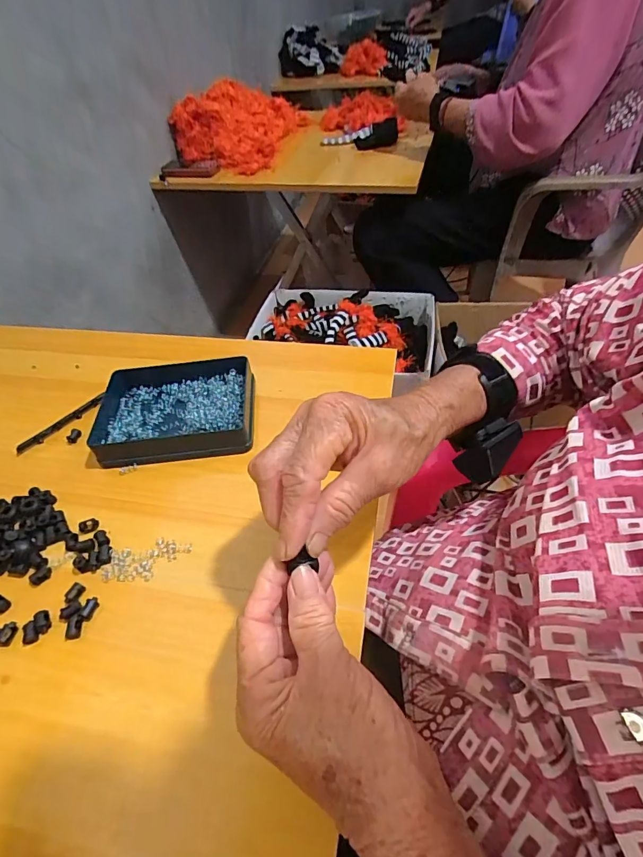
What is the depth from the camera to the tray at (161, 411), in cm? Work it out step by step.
Edges: (93, 423), (254, 404)
Physical span across the line of sight ≈ 16.4 cm
Span in pixels = sqrt((254 - 93)^2 + (423 - 404)^2) = 162 px
Focal length ≈ 430 px
Depth = focal length * physical span / span in pixels = 430 * 16.4 / 162 = 43.5 cm
